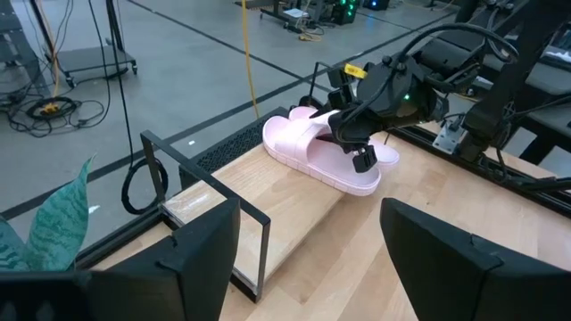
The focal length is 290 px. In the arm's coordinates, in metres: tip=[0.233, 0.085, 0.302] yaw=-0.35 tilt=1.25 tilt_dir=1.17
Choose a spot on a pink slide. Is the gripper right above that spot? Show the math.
Pink slide: pixel (312, 155)
Spot straight below the gripper: below the picture
Gap right in the picture ≈ 0.073 m
Gap up in the picture ≈ 0.364 m
Picture right, in the arm's axes = (cos(yaw), sin(yaw)) = (cos(-0.35), sin(-0.35)) = (0.939, -0.343)
Picture up, in the arm's axes = (-sin(yaw), cos(yaw)) = (0.343, 0.939)
Move = gap right × picture right + gap up × picture up = 0.073 × (0.939, -0.343) + 0.364 × (0.343, 0.939) = (0.193, 0.317) m
New position = tip + move = (0.233, 0.085) + (0.193, 0.317) = (0.426, 0.402) m
Distance to move = √(0.193² + 0.317²) = 0.371 m
Lined up (within 0.02 m)? 0.371 ≥ 0.02, so no
